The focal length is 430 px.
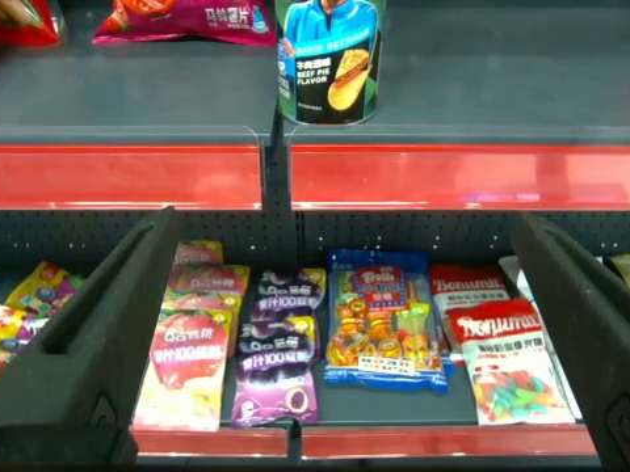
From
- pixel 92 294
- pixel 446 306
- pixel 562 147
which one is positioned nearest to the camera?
pixel 92 294

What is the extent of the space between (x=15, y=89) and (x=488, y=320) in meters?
0.596

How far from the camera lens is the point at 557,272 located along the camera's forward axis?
3.95 inches

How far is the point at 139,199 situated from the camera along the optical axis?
0.874 ft

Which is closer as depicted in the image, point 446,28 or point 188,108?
point 188,108

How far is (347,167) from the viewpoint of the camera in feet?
0.838

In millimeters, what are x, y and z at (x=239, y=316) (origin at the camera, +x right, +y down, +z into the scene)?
(-112, 123, 644)

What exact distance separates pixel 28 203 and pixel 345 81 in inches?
8.33

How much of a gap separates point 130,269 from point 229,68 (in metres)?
0.292

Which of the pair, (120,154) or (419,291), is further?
(419,291)

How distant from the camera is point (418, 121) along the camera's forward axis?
268mm

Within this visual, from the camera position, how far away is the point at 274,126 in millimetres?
276

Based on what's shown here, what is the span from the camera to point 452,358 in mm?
592

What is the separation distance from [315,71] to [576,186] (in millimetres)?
170

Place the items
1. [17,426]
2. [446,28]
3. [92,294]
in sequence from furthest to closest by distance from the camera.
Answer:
1. [446,28]
2. [92,294]
3. [17,426]

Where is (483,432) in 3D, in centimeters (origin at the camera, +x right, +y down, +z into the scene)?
(21.6, 25.1, 53.6)

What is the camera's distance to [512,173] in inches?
9.96

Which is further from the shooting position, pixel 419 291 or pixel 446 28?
pixel 419 291

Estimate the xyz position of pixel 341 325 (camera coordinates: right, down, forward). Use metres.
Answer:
(0.040, 0.129, 0.605)

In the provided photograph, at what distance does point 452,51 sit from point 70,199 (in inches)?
12.69

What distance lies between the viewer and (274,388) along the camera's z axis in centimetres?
55.6

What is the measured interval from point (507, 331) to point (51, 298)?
69.2cm

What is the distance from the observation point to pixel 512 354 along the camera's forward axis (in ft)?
1.879
